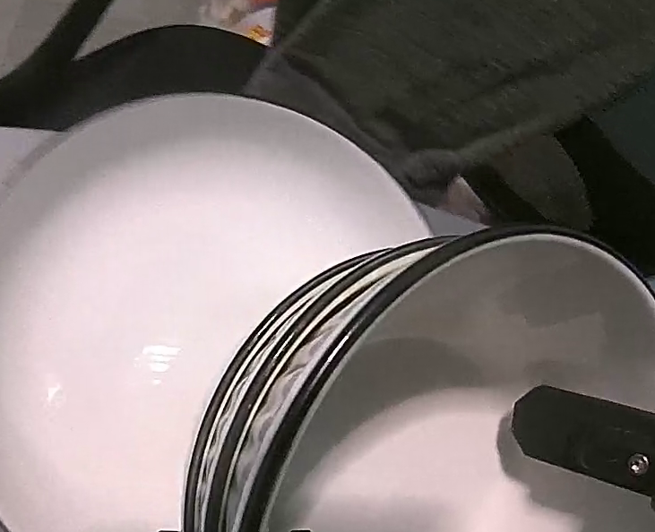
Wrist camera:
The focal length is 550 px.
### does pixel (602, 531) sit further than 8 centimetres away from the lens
yes

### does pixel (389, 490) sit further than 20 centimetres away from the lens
no

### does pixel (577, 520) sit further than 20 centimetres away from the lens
no

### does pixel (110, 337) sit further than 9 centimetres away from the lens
yes

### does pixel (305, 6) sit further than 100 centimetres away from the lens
no

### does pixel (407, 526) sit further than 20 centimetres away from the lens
no

